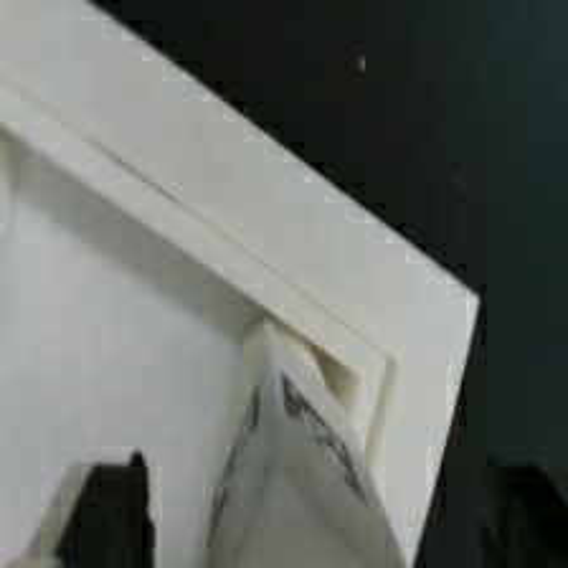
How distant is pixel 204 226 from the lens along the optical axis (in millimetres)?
115

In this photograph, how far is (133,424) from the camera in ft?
0.47

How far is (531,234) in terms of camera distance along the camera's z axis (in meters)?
0.15

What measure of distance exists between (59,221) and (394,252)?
0.361ft

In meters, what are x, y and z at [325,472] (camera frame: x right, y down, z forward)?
(0.007, 0.020, 0.075)

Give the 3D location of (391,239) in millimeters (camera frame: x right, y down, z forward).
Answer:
(31, -7, 120)

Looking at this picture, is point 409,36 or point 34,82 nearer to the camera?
point 34,82

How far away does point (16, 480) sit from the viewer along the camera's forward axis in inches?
5.53

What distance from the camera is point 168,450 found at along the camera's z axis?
144mm

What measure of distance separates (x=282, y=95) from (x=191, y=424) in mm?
74

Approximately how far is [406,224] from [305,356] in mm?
53

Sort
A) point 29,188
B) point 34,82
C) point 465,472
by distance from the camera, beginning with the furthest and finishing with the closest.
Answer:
point 465,472, point 29,188, point 34,82

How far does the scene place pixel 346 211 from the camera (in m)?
0.12

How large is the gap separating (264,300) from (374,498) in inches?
1.83

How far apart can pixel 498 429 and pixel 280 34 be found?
4.71 inches

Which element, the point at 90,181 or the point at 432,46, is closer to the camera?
the point at 90,181

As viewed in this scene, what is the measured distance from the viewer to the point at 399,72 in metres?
0.15

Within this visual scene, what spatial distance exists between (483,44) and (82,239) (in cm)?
14.8

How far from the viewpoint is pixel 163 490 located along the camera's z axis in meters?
0.14

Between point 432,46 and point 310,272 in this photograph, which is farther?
point 432,46

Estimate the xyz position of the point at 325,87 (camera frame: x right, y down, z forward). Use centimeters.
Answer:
(1.4, -3.9, 14.4)

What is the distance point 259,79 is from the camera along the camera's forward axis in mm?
142

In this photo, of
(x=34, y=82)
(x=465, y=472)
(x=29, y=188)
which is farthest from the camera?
(x=465, y=472)
